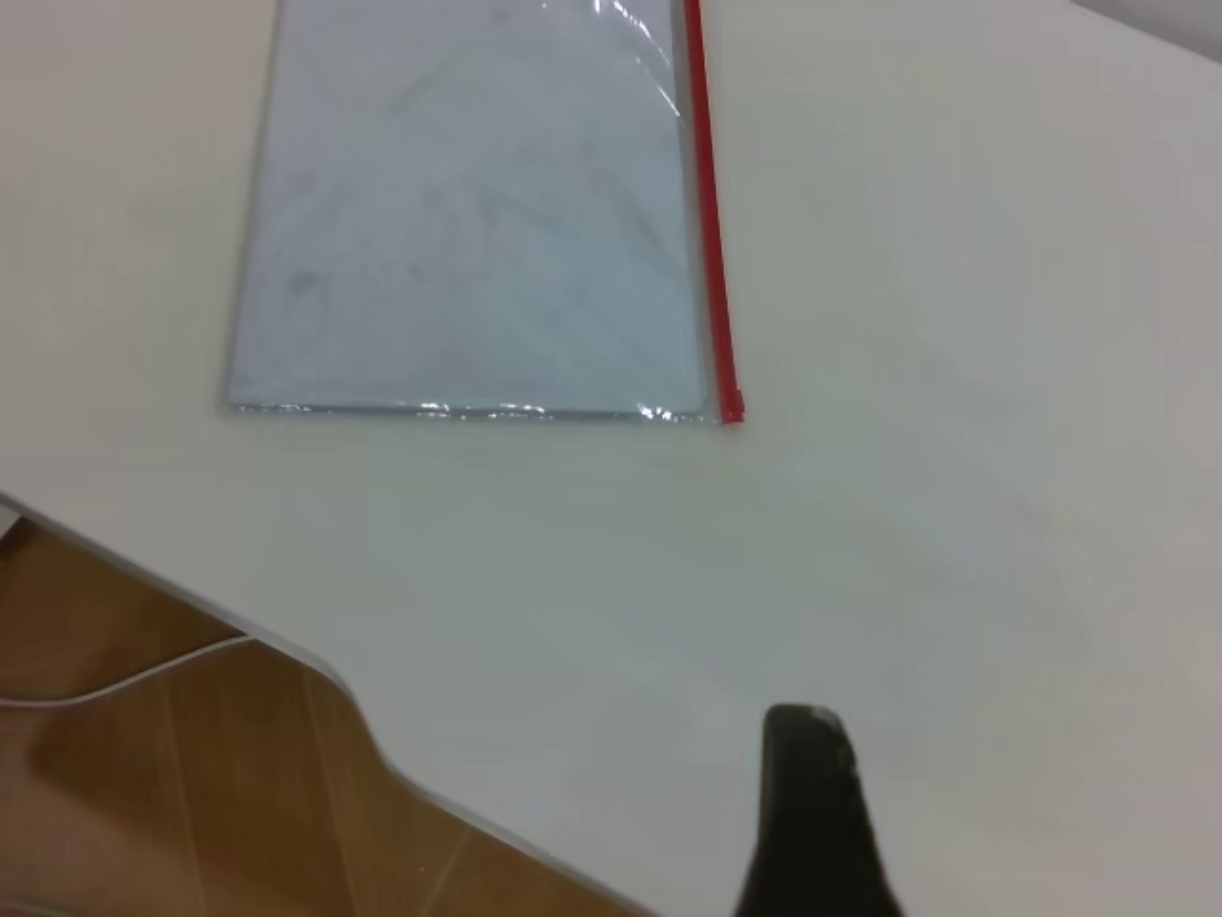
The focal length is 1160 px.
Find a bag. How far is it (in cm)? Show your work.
Position in the image: (478, 213)
Edges: (253, 202), (717, 213)
Apparent span = √((717 − 253)² + (213 − 202)²) = 464 px
Real span ≈ 22.9 cm
Distance from the camera = focal length × real span / apparent span = 1160 × 22.9 / 464 = 57.2 cm
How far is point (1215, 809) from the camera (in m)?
0.471
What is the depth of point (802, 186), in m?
0.609
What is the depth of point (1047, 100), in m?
0.657
